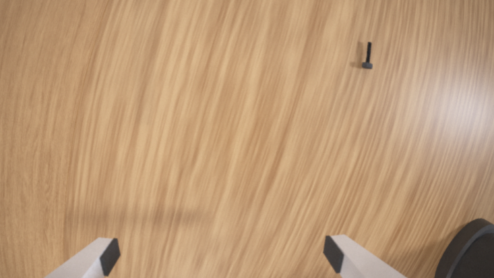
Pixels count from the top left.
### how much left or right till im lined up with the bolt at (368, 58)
Right by 3.7 inches.

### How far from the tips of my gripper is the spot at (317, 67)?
Around 4.7 inches.

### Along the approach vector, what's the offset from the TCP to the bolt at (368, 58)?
Around 1.6 inches.

